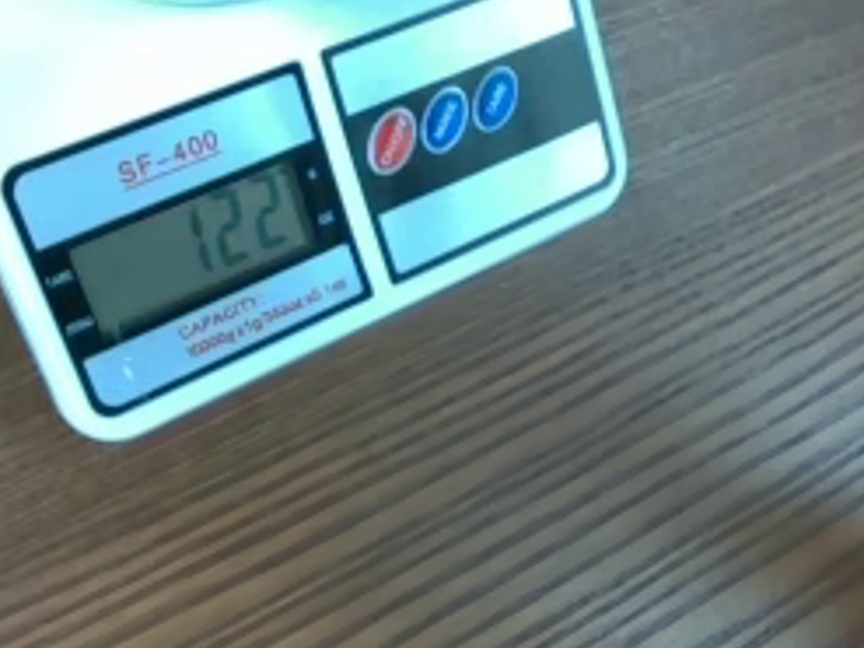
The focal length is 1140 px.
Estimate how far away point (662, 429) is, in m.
0.318
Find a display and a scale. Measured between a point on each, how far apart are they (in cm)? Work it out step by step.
Display: pixel (173, 260), depth ≈ 24.0 cm
Scale: pixel (264, 145), depth ≈ 24.4 cm
Gap in the image plane ≈ 3.1 cm
Depth gap = 24.4 - 24.0 = 0.4 cm
Straight-line distance = √(gap in the image plane² + depth gap²) = √(3.1² + 0.4²) = 3.1 cm
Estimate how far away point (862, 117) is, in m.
0.341
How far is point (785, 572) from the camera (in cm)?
33.9
